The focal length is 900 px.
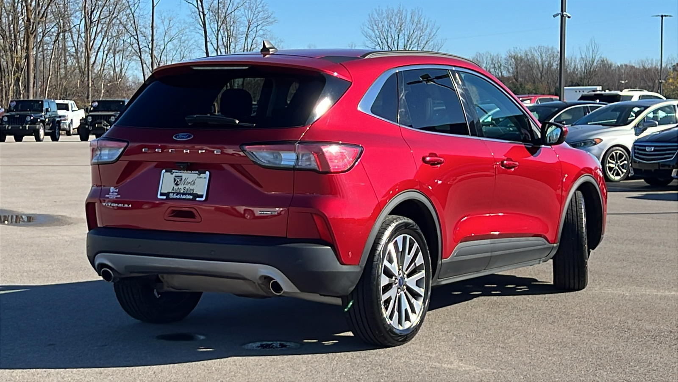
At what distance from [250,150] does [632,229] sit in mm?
7666

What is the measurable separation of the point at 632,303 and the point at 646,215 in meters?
6.38

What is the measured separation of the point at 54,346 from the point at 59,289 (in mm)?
1836

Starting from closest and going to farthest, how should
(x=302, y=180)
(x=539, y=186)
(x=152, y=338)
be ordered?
(x=302, y=180), (x=152, y=338), (x=539, y=186)

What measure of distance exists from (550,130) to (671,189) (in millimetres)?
11377

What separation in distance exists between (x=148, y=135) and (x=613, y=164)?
49.2ft

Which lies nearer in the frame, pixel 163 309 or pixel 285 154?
pixel 285 154

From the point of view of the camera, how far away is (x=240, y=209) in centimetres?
493

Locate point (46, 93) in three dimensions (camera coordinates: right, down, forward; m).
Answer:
(-24.55, -8.19, 75.62)

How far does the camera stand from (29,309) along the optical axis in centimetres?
655

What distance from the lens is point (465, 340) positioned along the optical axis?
18.8ft

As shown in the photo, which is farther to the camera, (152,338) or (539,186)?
(539,186)

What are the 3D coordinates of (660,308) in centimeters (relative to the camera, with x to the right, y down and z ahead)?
(240, 88, 673)

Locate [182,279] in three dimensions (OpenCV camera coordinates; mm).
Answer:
(-903, 509, 5215)

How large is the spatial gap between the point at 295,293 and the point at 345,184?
672 mm

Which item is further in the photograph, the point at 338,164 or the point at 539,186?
the point at 539,186

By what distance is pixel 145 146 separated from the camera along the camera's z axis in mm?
5191

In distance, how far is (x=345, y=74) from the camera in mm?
5281

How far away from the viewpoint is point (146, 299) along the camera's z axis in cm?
601

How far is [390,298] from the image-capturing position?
5387 mm

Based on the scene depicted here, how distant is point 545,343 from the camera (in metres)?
5.68

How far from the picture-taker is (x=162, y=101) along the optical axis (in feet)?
17.9

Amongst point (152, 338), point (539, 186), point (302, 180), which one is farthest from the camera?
point (539, 186)
